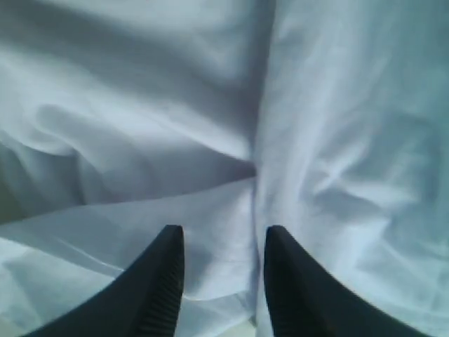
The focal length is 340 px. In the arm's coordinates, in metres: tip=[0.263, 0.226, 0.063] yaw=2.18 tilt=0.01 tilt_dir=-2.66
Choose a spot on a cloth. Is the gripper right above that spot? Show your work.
Cloth: pixel (226, 119)
Spot straight below the gripper: (224, 174)
Gap right in the image ≈ 0.001 m
Gap up in the image ≈ 0.031 m
Image right, in the arm's axes = (cos(yaw), sin(yaw)) = (cos(2.18), sin(2.18)) = (-0.572, 0.820)
Image up, in the arm's axes = (-sin(yaw), cos(yaw)) = (-0.820, -0.572)
Move = gap right * image right + gap up * image up = 0.001 * (-0.572, 0.820) + 0.031 * (-0.820, -0.572) = (-0.026, -0.017) m
Goal = tip + move = (0.263, 0.226) + (-0.026, -0.017) = (0.237, 0.209) m
Distance to move = sqrt((-0.026)^2 + (-0.017)^2) = 0.031 m
Lined up (within 0.02 m)? 0.031 >= 0.02, so no
